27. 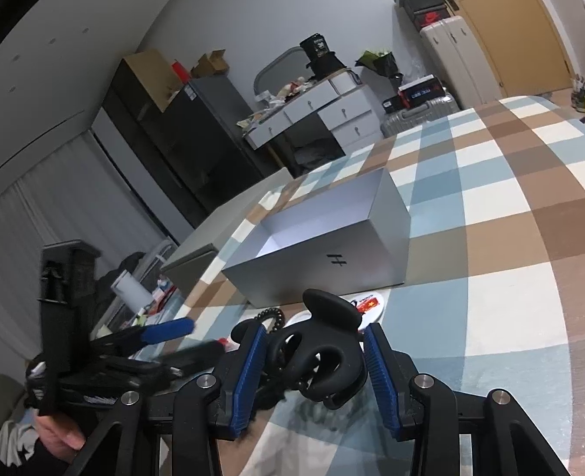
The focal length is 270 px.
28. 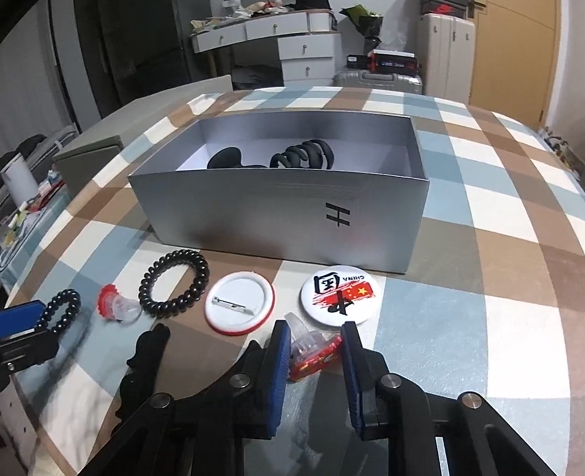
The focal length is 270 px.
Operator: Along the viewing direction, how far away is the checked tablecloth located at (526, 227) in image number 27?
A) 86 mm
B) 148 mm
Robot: B
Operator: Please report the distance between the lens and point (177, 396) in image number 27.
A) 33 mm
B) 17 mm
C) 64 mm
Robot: C
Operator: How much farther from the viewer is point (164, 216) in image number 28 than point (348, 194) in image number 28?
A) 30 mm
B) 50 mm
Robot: B
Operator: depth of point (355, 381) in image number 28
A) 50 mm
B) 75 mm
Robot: B
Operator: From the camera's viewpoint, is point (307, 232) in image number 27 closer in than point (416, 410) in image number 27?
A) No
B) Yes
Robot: A
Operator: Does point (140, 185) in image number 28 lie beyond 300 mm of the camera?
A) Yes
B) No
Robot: B
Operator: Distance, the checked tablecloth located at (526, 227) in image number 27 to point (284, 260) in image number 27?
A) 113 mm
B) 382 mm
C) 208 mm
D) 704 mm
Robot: C
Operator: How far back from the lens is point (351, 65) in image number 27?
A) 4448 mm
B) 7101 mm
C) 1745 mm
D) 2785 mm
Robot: C
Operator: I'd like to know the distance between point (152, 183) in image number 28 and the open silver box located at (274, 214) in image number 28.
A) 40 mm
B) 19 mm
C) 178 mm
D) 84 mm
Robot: D
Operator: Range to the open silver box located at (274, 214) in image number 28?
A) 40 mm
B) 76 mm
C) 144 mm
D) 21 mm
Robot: C
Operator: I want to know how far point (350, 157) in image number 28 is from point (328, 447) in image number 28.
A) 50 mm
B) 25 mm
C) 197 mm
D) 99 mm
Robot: C
